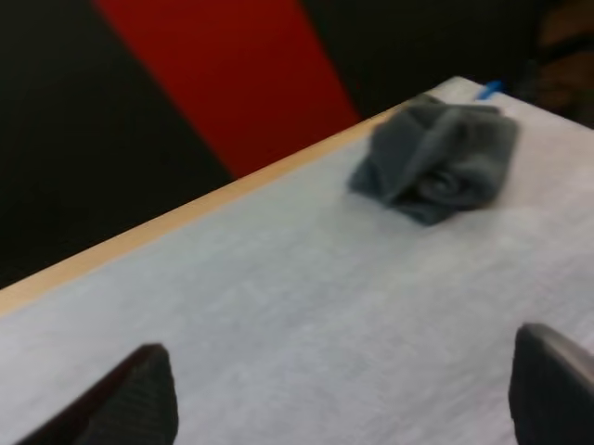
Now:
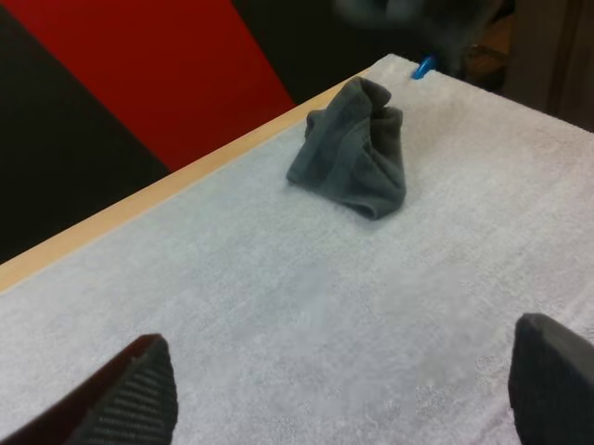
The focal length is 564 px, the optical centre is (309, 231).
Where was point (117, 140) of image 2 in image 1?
[197, 148]
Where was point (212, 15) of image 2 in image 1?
[289, 37]
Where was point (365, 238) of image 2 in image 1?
[417, 243]
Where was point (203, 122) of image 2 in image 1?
[275, 136]
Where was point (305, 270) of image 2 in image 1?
[358, 268]
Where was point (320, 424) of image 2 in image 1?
[362, 404]
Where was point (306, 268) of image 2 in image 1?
[359, 267]
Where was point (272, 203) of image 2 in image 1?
[332, 208]
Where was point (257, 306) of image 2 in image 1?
[311, 298]
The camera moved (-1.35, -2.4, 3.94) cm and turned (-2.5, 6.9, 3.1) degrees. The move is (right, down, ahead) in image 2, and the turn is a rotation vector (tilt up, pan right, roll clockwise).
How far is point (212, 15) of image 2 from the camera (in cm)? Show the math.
In image 1: (289, 37)
Lens distortion: small
Without the rotation = (289, 37) rotated by (2.5, -6.9, -3.1) degrees = (208, 10)
Shift in y = 10 − 15 = -5 px, too small to triangulate
Estimated depth ≈ 81.6 cm
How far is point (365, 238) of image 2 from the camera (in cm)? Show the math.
In image 1: (417, 243)
Lens distortion: small
Without the rotation = (417, 243) rotated by (2.5, -6.9, -3.1) degrees = (348, 214)
Shift in y = 214 − 238 = -24 px
Pixels from centre = 214 − 231 = -17 px
Depth = (focal length × move down − pixels from centre × move ahead) ÷ shift = (564 × (-2.4) − (-17) × 3.94) ÷ (-24) = (-1353.6 − (-66.98)) ÷ (-24) = -1286.62 ÷ (-24) = 53.6 cm
